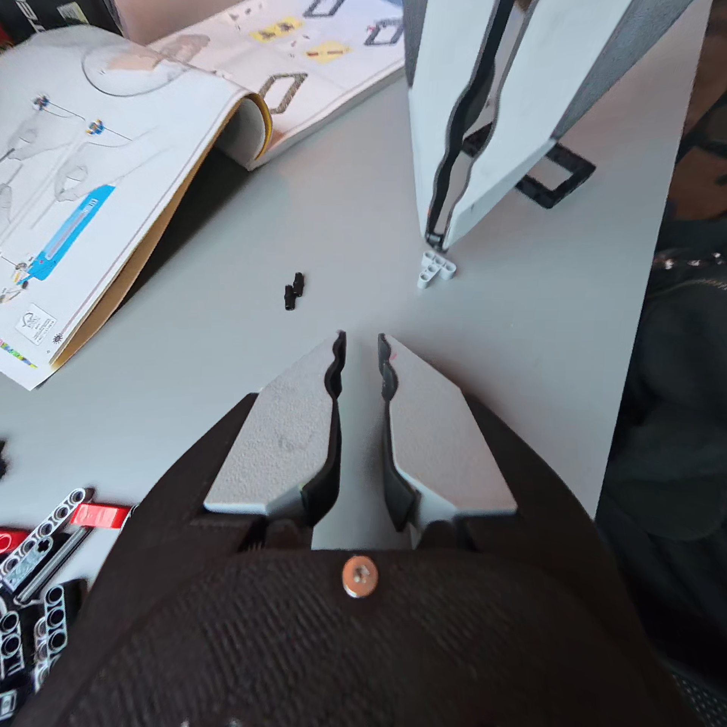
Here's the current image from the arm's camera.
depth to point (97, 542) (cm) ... 13.8
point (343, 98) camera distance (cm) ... 26.1
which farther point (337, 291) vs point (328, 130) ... point (328, 130)
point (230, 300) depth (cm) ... 18.9
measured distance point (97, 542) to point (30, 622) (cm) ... 3.1
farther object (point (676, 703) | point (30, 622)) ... point (30, 622)
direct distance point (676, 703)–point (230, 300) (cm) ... 21.1
